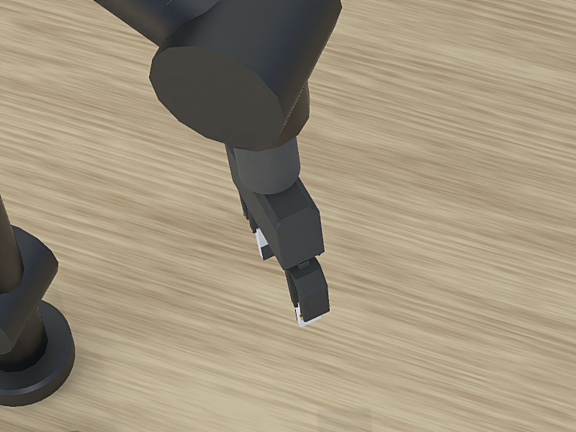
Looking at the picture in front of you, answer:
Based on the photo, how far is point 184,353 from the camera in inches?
58.05

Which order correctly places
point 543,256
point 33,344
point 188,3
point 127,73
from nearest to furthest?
point 188,3 < point 33,344 < point 543,256 < point 127,73

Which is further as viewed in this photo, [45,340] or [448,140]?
[448,140]

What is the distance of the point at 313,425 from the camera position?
1.43 meters

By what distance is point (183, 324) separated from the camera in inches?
58.83

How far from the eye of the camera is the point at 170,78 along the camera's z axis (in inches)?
32.81

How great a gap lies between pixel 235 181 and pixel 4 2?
0.83 meters

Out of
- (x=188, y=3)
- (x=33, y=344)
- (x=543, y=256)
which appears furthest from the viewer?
(x=543, y=256)

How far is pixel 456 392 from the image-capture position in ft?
4.74

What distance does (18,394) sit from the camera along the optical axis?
141.4 cm

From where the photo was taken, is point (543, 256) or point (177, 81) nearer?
point (177, 81)

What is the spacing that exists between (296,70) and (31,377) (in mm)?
705

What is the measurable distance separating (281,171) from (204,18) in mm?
164

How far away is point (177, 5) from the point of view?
815mm

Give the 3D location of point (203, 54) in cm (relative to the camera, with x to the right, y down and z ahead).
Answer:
(-5.0, -9.5, 80.0)

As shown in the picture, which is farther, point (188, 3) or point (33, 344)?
point (33, 344)

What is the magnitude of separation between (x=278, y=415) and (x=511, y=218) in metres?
0.36

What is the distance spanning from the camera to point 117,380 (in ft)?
4.78

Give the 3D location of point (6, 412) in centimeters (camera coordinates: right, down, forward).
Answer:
(-29.7, 20.8, 143.6)

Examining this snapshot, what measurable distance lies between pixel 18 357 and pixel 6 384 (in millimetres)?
37

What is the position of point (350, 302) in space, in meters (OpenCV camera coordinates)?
(0.069, 0.095, 1.508)

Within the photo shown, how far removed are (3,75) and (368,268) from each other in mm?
527

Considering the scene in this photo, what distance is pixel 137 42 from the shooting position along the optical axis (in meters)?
1.72
